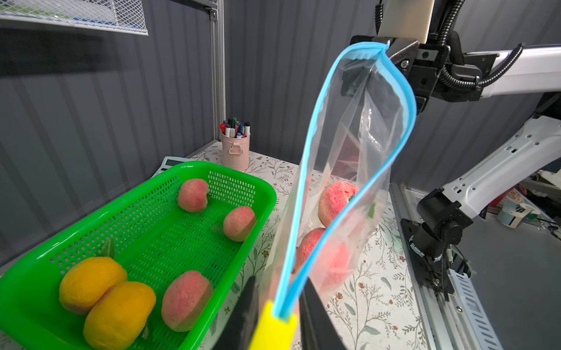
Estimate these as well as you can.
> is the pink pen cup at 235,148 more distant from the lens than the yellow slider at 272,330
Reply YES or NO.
YES
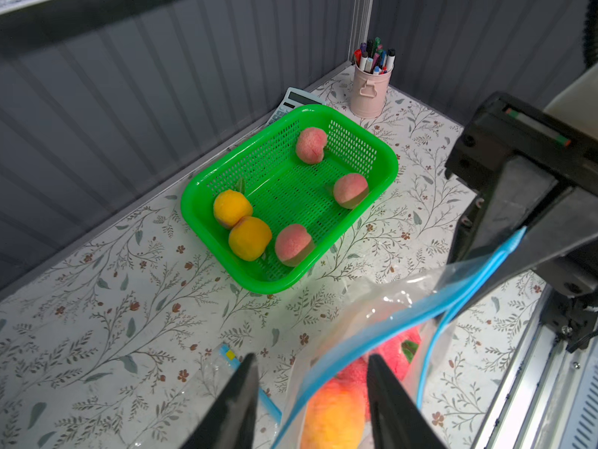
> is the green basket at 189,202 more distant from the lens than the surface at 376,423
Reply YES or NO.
YES
